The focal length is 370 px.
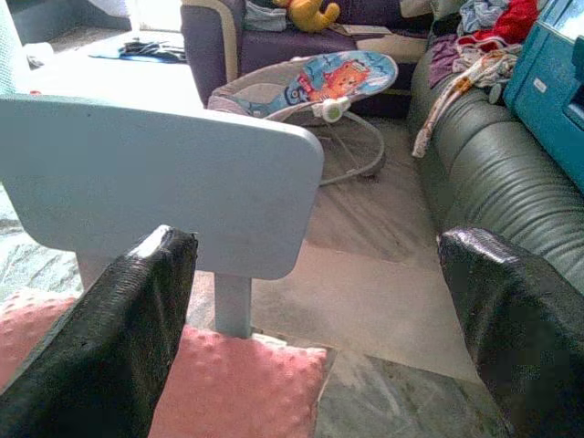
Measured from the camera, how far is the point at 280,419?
38.1cm

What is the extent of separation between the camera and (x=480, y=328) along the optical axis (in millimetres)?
84

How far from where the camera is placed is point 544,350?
0.212 ft

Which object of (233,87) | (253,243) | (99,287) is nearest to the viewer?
(99,287)

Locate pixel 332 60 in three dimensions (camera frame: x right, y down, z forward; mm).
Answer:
(152, -605, 1441)

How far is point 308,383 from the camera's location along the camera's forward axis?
419 millimetres

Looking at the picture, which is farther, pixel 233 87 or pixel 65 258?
pixel 233 87

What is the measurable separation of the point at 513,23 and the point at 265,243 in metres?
1.033

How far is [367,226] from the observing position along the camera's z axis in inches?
47.82

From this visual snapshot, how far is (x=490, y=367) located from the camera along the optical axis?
0.081 m

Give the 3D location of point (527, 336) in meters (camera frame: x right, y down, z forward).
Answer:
(0.043, 0.022, 0.068)

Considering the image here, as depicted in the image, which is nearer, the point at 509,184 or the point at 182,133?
the point at 182,133

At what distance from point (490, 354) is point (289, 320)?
0.894 m

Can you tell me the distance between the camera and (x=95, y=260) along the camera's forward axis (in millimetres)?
474

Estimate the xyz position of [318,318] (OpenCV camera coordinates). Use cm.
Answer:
(6.5, 26.0, 95.4)

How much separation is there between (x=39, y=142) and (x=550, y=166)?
2.707 ft

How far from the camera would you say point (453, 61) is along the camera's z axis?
1105mm

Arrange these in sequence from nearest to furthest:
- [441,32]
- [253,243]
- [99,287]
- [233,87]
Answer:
[99,287] < [253,243] < [441,32] < [233,87]

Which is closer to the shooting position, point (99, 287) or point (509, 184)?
point (99, 287)

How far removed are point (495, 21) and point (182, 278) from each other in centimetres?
133.5

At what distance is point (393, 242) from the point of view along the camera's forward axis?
1168 mm

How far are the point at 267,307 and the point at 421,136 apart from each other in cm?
67.4

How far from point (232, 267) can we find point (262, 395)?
146 mm
